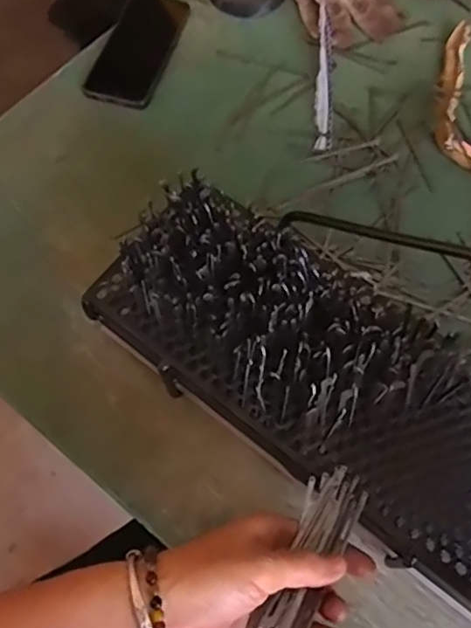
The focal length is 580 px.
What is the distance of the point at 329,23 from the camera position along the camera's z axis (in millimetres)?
679

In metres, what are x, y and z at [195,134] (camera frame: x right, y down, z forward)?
(-0.043, -0.193, 0.633)

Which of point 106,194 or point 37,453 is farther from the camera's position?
point 37,453

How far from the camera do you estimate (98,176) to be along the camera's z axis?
609mm

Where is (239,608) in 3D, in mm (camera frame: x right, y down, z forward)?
(2, 161, 319)

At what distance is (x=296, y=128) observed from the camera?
0.63 m

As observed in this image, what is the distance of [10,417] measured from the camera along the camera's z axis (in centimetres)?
111.5

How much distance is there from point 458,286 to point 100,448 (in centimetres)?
35.6

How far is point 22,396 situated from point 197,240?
0.728ft

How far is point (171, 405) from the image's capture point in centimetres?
50.2

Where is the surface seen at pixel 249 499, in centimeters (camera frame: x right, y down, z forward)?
(1.1, 14.7, 46.4)

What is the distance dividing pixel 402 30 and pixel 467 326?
0.38 meters

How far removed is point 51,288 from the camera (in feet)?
1.79

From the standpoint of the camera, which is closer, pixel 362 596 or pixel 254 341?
pixel 254 341

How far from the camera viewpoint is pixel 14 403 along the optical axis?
1.705 feet

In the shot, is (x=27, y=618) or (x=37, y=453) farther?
(x=37, y=453)

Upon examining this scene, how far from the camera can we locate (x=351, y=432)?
40.3 cm

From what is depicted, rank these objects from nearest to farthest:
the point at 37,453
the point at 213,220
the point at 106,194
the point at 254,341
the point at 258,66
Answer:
1. the point at 254,341
2. the point at 213,220
3. the point at 106,194
4. the point at 258,66
5. the point at 37,453

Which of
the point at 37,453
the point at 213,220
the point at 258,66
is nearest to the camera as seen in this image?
the point at 213,220

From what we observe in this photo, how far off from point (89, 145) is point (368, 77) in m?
0.32

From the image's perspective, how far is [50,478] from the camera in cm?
110.7

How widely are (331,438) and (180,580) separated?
0.14 metres

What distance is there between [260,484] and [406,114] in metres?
0.42
